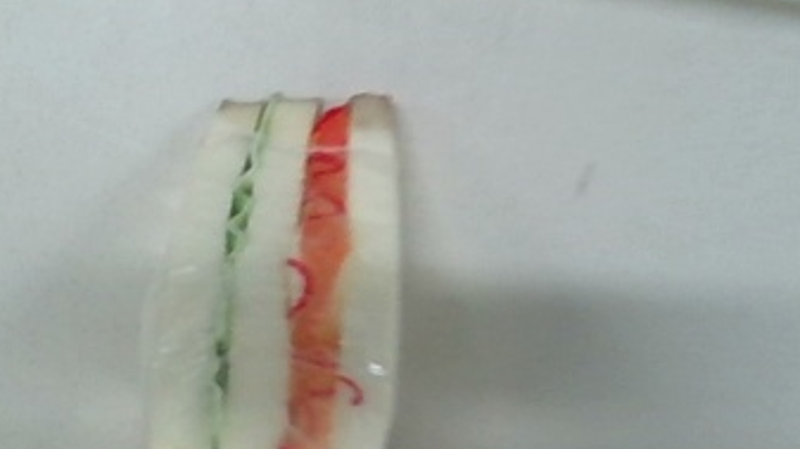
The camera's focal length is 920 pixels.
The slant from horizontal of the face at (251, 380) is 20 deg.
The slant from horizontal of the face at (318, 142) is 51 deg.
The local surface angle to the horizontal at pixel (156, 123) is 0 deg.
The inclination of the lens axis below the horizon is 83 deg.
